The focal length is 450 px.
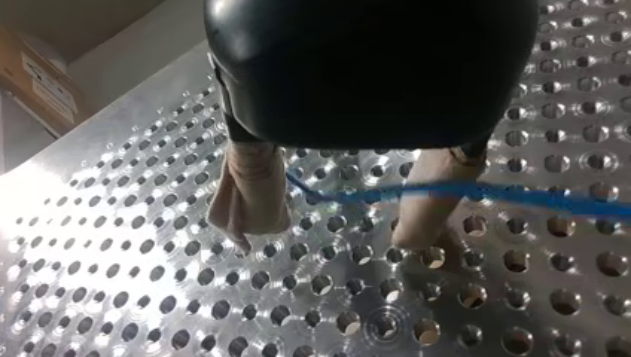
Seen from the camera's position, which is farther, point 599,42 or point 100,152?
point 100,152

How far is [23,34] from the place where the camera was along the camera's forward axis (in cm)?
161.4

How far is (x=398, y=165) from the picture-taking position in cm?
20.0

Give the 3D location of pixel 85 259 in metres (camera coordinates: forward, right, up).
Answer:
(0.237, -0.123, -0.035)

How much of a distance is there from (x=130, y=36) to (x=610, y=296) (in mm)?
2347

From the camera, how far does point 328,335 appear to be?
164 millimetres

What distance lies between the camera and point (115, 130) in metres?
0.304

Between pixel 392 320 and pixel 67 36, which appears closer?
pixel 392 320

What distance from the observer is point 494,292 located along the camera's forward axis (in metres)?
0.153

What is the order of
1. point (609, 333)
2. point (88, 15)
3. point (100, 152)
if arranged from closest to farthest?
point (609, 333), point (100, 152), point (88, 15)

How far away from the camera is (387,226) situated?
18.3 centimetres

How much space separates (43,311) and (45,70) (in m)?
1.653

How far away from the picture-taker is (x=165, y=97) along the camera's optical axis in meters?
0.307

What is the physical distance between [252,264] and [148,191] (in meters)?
0.092

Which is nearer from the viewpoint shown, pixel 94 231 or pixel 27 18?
pixel 94 231

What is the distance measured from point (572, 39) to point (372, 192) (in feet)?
0.384

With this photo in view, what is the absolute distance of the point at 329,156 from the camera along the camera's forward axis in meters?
0.219

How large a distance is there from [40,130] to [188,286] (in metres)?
1.387

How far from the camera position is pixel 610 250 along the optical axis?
0.484 ft

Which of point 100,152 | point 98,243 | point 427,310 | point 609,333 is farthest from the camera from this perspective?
point 100,152

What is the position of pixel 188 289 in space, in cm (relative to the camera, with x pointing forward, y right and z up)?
(20.1, -5.9, -4.3)

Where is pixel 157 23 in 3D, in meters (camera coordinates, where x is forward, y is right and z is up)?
(2.109, -0.760, 0.788)

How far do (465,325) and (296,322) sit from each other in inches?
2.41
